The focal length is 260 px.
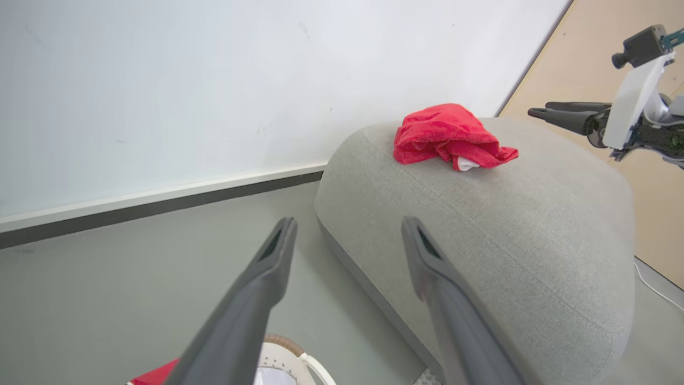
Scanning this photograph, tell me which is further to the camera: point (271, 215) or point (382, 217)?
point (271, 215)

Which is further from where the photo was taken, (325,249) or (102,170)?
(325,249)

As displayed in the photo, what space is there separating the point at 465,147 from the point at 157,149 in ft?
1.917

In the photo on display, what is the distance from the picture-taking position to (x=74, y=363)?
363mm

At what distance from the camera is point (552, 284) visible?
33.3 centimetres

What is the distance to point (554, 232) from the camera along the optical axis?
0.378 metres

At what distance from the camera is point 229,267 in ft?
1.854

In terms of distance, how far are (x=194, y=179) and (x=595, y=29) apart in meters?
1.646

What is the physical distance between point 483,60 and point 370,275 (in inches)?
40.94

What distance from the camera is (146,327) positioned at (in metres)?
0.431

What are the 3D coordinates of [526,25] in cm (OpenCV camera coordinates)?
(78.4, -76.4, 106.7)

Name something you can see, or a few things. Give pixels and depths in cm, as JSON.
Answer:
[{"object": "red garment", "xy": [443, 131], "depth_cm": 39.9}, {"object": "grey seat", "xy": [507, 224], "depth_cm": 37.8}]

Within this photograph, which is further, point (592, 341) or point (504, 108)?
point (504, 108)

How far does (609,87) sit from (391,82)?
1.028 m

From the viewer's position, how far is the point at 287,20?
0.512 meters

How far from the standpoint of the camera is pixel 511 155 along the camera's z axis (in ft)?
1.411

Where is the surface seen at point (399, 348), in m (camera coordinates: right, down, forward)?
(0.120, 0.303, 0.539)

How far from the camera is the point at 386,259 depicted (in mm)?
472
